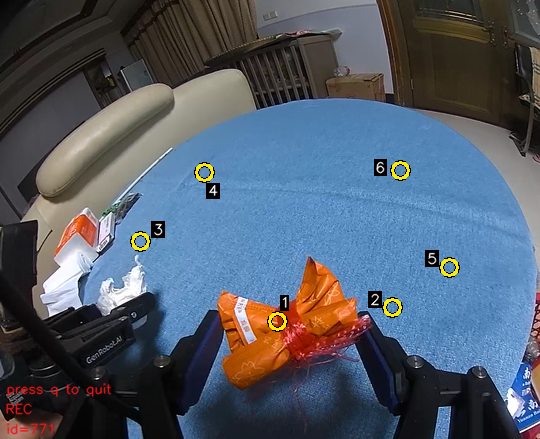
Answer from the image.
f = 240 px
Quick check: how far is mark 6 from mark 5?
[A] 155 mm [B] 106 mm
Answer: [A]
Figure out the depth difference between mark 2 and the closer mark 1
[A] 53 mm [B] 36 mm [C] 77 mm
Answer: [A]
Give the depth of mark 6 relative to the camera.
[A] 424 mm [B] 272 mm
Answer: [B]
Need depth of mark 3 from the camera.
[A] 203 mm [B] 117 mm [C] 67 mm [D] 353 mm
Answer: [D]
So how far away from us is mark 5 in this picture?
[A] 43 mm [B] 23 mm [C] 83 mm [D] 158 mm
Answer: [D]
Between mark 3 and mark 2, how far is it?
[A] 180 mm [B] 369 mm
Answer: [B]
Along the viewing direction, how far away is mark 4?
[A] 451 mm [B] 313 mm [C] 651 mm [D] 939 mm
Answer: [A]
